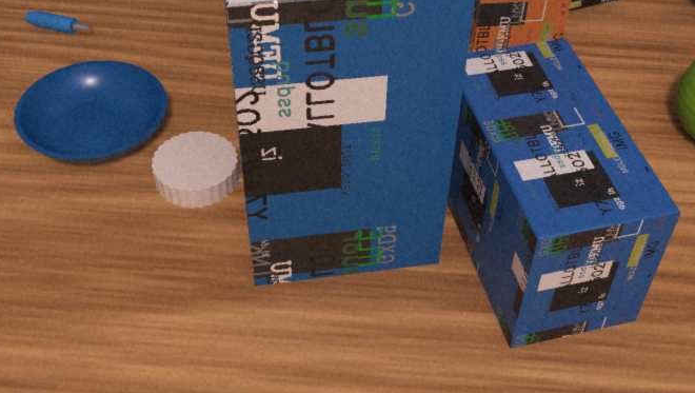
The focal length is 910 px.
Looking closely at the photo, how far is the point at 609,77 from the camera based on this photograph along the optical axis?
1.820ft

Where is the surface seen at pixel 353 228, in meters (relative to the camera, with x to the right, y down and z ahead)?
(0.003, 0.015, 0.422)

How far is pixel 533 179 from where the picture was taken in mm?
383

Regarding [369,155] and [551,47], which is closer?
[369,155]

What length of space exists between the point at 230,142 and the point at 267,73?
15.0 cm

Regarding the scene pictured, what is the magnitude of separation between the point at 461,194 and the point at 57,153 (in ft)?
0.692

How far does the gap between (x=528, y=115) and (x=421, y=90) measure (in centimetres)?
7.0

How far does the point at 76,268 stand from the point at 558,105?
245 millimetres

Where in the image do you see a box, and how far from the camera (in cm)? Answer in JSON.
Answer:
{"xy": [345, 94], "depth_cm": 36.1}

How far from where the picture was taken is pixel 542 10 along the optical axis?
0.543 m

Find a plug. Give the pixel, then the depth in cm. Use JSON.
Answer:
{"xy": [57, 22], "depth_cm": 56.9}

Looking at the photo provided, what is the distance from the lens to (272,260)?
1.410 ft

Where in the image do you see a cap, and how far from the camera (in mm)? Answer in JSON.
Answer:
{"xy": [195, 169], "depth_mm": 478}

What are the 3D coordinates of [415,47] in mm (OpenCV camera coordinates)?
(26, -57, 349)

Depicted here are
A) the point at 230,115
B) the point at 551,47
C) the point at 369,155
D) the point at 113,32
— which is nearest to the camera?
the point at 369,155

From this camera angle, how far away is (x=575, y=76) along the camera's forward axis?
430mm

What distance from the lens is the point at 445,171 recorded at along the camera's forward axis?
403 mm

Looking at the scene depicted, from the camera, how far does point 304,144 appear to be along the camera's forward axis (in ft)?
1.239

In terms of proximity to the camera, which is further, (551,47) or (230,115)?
(230,115)

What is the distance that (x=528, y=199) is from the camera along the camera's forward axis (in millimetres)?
375
